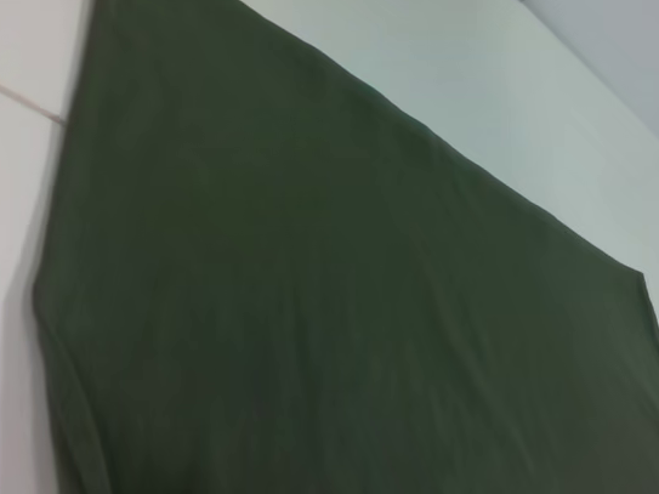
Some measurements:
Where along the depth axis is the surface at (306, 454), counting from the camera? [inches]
10.9 inches.
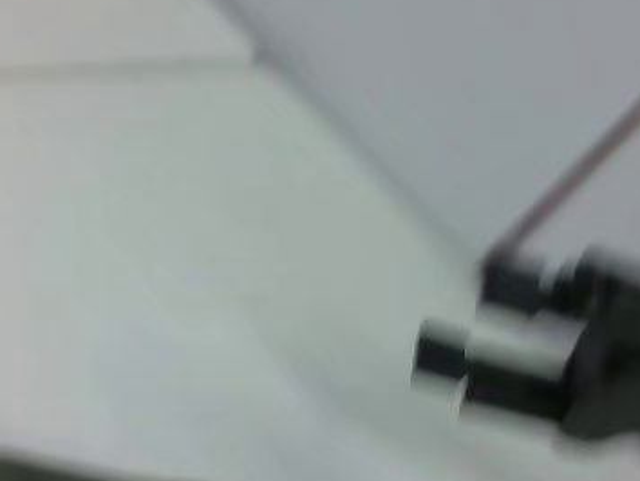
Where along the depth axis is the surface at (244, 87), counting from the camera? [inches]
28.1 inches.
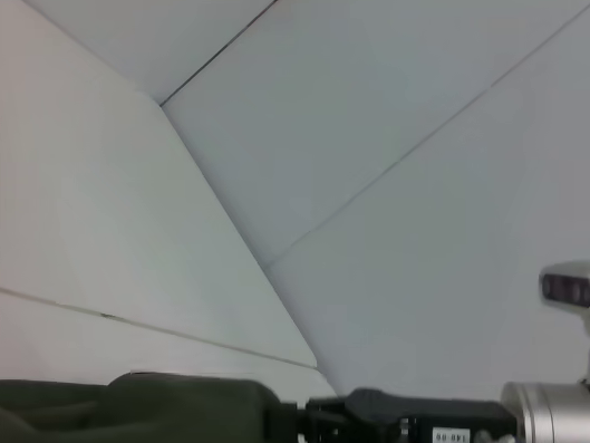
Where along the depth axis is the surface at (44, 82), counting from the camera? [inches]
31.0 inches.
